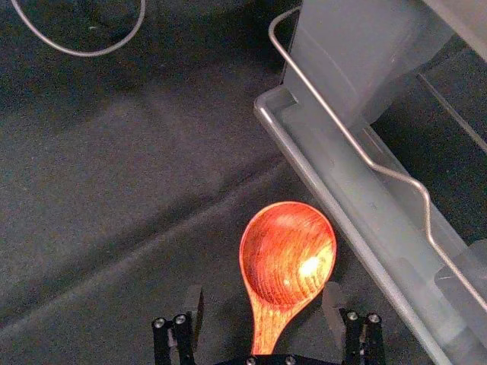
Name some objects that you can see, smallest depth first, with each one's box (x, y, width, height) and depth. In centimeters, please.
1. gray plastic dish rack: [255, 0, 232, 364], 14.7 cm
2. wooden spoon: [239, 202, 97, 152], 19.3 cm
3. metal wire: [11, 0, 134, 57], 26.0 cm

